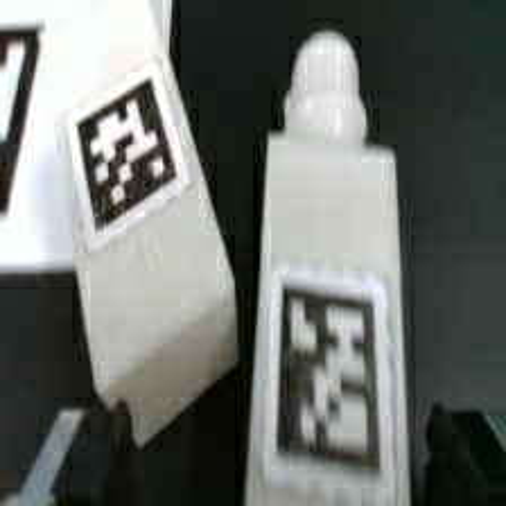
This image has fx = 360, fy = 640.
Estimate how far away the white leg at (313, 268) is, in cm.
7.6
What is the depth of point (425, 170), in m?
0.12
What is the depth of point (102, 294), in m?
0.08
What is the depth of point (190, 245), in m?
0.09
